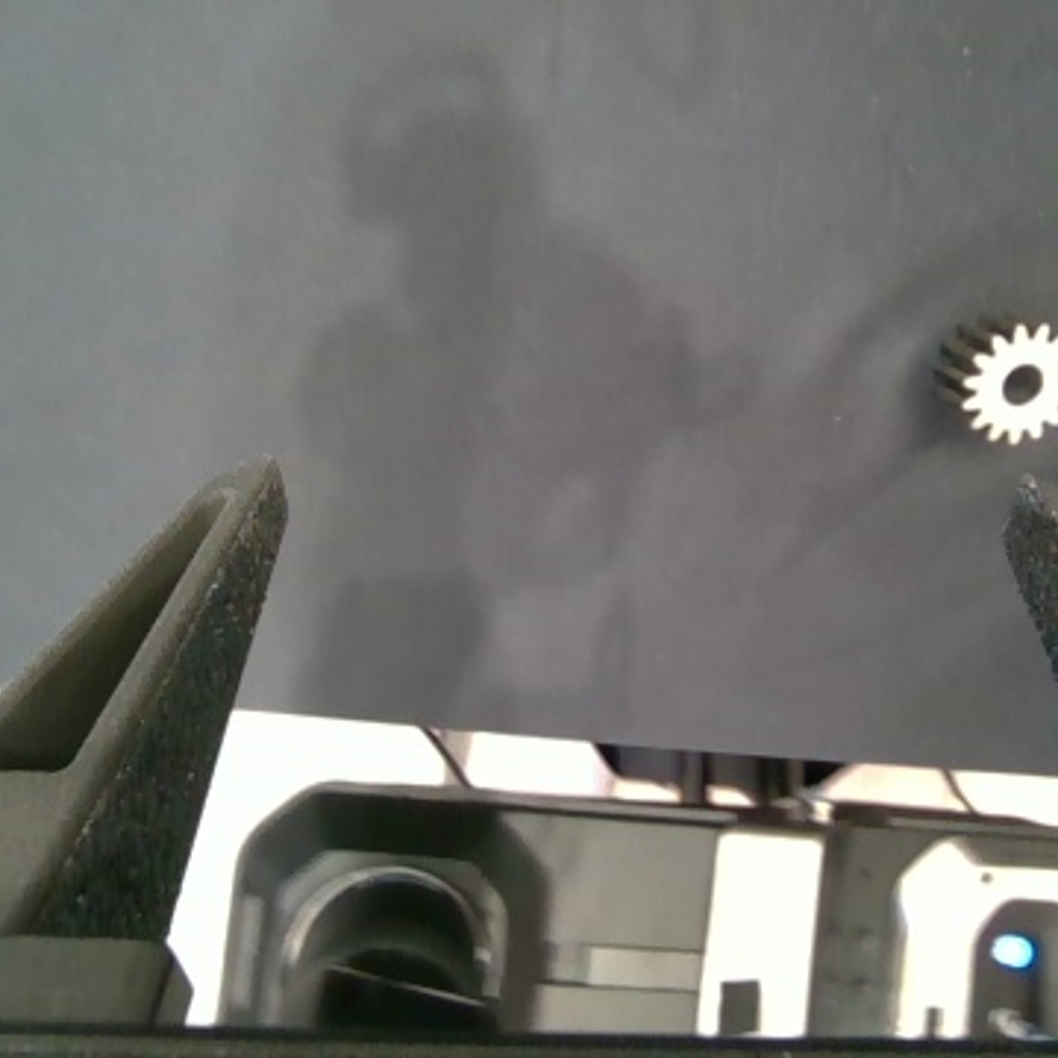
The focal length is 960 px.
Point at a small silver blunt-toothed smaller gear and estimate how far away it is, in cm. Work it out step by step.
Position in the image: (1009, 377)
Edge pixels: (971, 416), (1054, 332)
Apparent size = √((1054 − 971)² + (416 − 332)²) = 118 px
Physical size ≈ 3.8 cm
Depth = focal length × physical size / apparent size = 960 × 3.8 / 118 = 30.9 cm
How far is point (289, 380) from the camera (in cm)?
33.2
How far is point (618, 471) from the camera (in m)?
0.356
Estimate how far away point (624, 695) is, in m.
0.395
